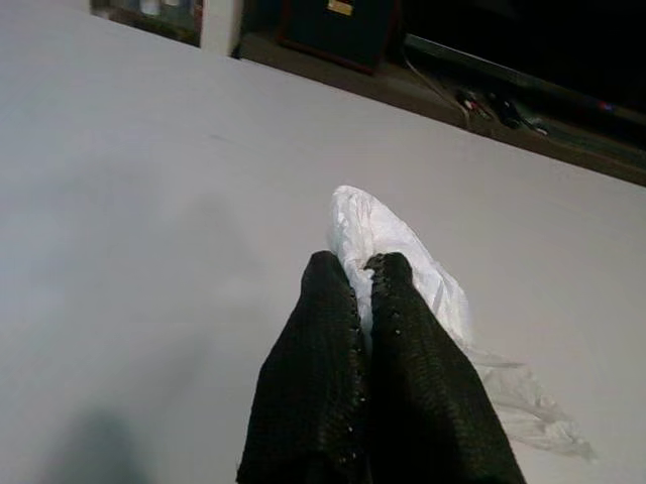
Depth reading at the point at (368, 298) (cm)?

7.6

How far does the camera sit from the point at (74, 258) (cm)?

21.9

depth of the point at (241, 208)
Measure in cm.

28.7

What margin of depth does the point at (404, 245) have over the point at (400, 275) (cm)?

3.9

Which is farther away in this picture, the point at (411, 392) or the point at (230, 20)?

point at (230, 20)

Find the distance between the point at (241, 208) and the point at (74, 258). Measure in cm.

10.8

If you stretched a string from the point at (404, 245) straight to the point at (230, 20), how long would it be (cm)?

87.3

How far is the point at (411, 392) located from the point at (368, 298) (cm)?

2.1

